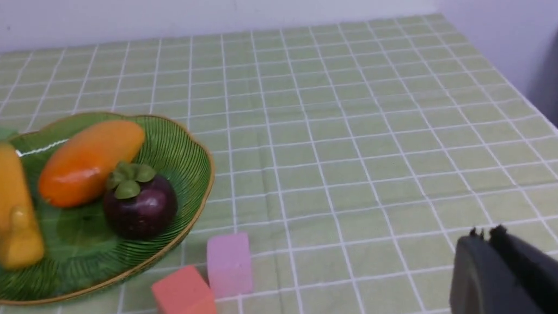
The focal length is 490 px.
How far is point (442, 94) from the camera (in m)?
0.650
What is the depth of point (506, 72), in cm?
95.4
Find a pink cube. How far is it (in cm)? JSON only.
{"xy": [230, 264], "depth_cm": 39.7}
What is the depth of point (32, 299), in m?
0.410
